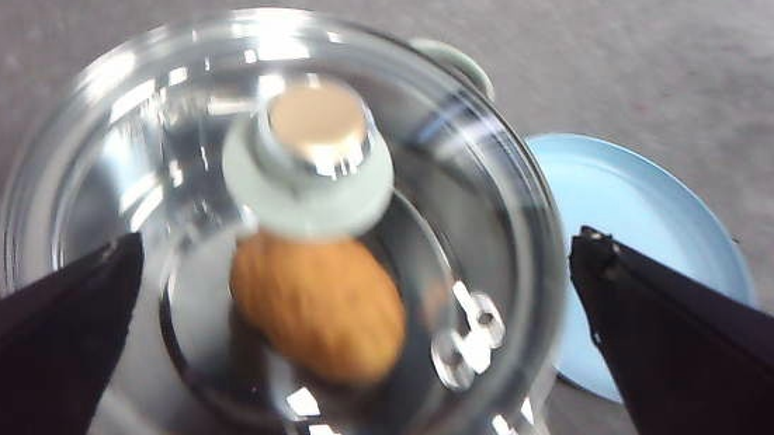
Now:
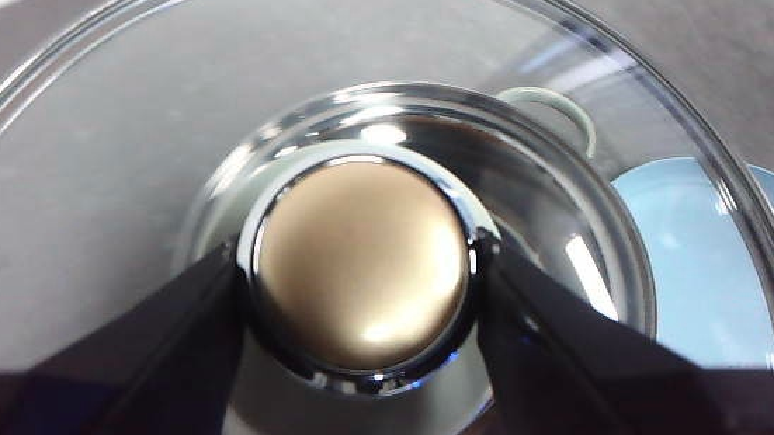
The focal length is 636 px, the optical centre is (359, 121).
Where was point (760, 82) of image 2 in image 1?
[618, 77]
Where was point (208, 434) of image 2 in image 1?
on the gripper
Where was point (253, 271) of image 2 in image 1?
moved
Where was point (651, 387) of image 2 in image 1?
on the gripper
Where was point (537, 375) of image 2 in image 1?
on the gripper
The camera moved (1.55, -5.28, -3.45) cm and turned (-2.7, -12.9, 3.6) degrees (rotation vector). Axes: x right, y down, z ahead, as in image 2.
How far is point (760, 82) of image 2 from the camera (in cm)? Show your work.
Same point in image 1: (618, 77)
Lens distortion: small
With the camera's turn undone = (618, 77) rotated by (2.7, 12.9, -3.6) degrees = (802, 16)
Shift in y = 16 − 82 = -66 px
Pixels from centre = 16 − 121 = -105 px
Depth = (focal length × move down − pixels from centre × move ahead) ÷ shift = (636 × (-5.28) − (-105) × (-3.45)) ÷ (-66) = (-3358.08 − 362.25) ÷ (-66) = -3720.33 ÷ (-66) = 56.4 cm
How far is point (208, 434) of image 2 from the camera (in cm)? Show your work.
Same point in image 1: it moves with the camera, so can't triangulate
Depth ≈ 10.2 cm
